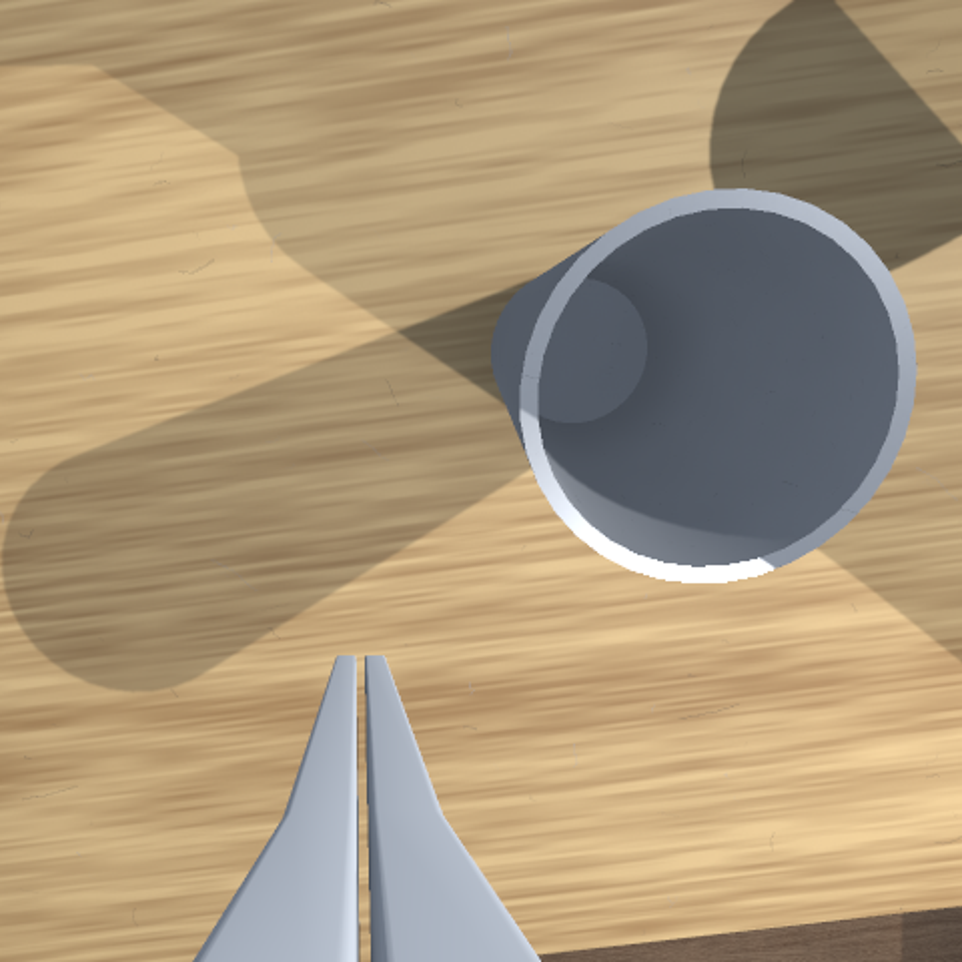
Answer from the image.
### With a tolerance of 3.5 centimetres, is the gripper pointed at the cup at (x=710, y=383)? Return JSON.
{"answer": false}

